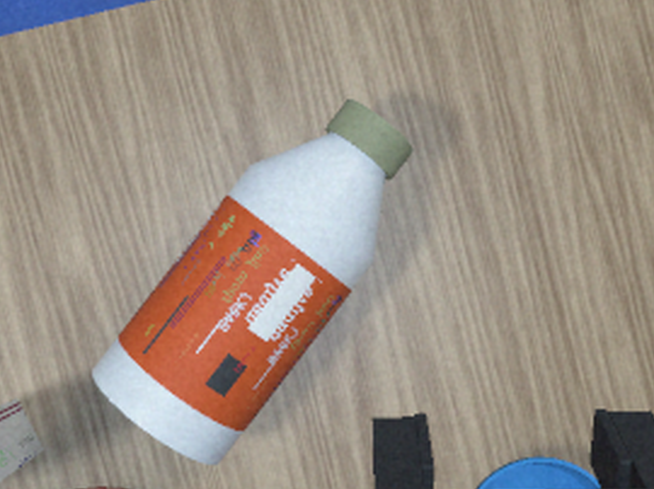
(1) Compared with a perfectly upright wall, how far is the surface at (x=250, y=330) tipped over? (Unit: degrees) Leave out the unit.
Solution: 73
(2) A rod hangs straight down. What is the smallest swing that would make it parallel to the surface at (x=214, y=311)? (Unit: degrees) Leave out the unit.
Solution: 79
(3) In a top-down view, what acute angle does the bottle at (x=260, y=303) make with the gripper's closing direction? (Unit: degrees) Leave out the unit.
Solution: 51
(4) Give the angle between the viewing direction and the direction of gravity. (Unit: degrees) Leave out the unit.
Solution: 2
